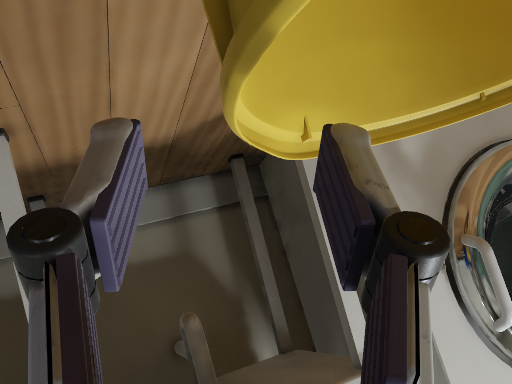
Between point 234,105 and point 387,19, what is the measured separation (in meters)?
0.208

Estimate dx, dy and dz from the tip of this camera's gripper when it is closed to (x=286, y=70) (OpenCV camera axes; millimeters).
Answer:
(25, -72, 159)

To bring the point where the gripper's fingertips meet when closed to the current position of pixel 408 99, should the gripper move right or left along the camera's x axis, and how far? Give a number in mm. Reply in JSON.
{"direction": "right", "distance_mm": 114}

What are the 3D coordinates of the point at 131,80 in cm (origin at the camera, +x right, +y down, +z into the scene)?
(-18.4, -16.4, 70.4)

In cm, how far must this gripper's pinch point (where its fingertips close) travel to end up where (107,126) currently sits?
3.7

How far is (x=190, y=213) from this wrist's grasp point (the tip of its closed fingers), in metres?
1.226

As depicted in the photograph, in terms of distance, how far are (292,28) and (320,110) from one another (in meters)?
0.056

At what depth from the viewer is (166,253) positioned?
1307 mm

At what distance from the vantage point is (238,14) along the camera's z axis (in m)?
0.166

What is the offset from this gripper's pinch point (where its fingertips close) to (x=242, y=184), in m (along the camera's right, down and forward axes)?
(-0.029, -0.016, 1.115)

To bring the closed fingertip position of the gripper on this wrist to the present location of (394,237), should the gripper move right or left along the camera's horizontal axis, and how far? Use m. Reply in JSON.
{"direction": "right", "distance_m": 0.036}

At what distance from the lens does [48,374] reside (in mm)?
74

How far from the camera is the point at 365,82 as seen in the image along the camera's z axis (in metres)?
0.331

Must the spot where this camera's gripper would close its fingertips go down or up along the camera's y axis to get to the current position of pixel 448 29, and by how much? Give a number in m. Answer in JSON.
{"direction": "up", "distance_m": 0.111}

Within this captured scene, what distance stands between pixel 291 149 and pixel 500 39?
0.542 feet

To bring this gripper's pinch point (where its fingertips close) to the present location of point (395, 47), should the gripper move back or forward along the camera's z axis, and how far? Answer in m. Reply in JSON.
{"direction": "forward", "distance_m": 0.202}

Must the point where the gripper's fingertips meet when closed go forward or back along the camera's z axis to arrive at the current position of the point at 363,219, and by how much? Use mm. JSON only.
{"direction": "back", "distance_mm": 29}

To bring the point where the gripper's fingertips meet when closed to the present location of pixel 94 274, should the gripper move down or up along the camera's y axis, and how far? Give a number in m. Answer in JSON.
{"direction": "down", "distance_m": 0.023}

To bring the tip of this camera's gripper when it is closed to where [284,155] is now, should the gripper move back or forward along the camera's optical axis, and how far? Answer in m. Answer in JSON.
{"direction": "forward", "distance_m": 0.157}

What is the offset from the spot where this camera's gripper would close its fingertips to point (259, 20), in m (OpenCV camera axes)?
(0.008, -0.046, 0.001)
